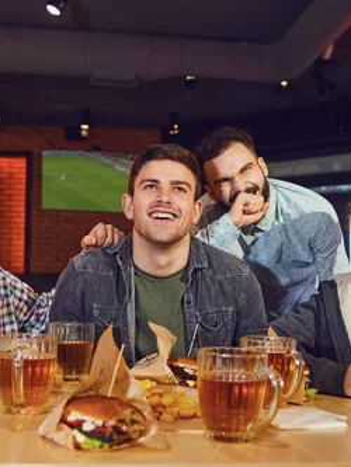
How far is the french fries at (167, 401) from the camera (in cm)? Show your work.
Endpoints: (141, 391), (197, 401)
True size ≈ 11.0 cm
Apparent size = √((197 − 141)² + (401 − 391)²) = 57 px
Focal length ≈ 610 px
Distance = focal length × true size ÷ apparent size = 610 × 11.0 ÷ 57 = 117.7 cm
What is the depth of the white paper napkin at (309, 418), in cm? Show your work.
Endpoints: (270, 424), (347, 424)
True size ≈ 14.1 cm
Apparent size = 347 − 270 = 77 px
Distance = focal length × true size ÷ apparent size = 610 × 14.1 ÷ 77 = 111.7 cm
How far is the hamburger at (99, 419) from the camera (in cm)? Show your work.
Endpoints: (60, 422), (147, 418)
True size ≈ 13.3 cm
Apparent size = √((147 − 60)² + (422 − 418)²) = 87 px
Distance = focal length × true size ÷ apparent size = 610 × 13.3 ÷ 87 = 93.3 cm
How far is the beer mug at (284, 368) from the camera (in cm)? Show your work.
Endpoints: (242, 336), (285, 405)
True size ≈ 17.2 cm
Apparent size = √((285 − 242)² + (405 − 336)²) = 81 px
Distance = focal length × true size ÷ apparent size = 610 × 17.2 ÷ 81 = 129.5 cm
